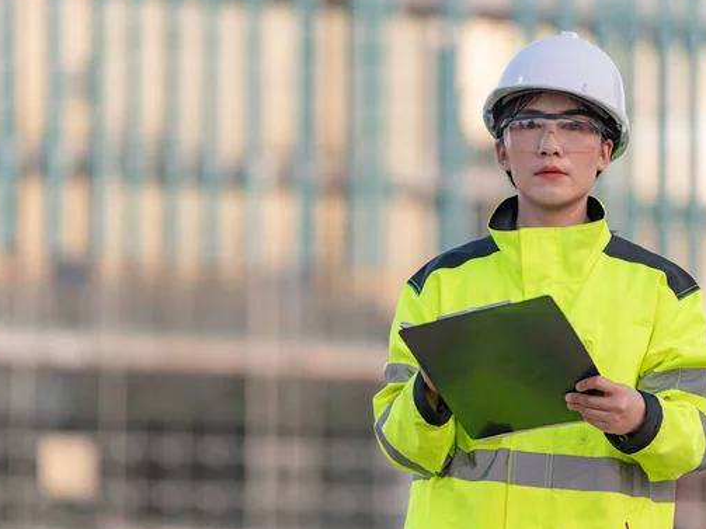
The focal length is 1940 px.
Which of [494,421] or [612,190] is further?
[612,190]

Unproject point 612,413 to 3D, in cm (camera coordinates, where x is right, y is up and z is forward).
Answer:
(42, -24, 313)

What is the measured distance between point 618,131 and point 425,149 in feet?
57.1

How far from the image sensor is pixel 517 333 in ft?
10.2

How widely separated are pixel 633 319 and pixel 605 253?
16 cm

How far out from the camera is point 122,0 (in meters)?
20.6

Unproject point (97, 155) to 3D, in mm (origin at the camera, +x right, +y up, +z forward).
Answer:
(-2683, 1150, 20335)

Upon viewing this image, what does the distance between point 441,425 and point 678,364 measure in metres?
0.43

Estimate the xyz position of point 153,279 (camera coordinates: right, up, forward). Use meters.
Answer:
(-2.09, -0.16, 20.29)

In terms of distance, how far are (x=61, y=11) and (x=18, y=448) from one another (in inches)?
180

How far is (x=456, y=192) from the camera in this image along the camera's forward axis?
21.0m

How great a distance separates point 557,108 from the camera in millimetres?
3493

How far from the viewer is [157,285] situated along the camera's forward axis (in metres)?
20.3

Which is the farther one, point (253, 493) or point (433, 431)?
point (253, 493)

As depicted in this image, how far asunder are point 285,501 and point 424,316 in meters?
17.0

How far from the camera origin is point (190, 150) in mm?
20833

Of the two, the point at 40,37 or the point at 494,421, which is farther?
the point at 40,37

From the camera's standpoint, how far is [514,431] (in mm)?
3314

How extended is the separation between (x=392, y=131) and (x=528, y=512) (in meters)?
17.6

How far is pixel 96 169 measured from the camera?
20.4m

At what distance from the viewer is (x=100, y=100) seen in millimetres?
20241
